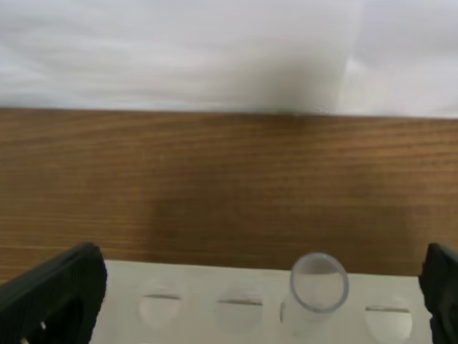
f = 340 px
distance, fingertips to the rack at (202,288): 13.6 centimetres
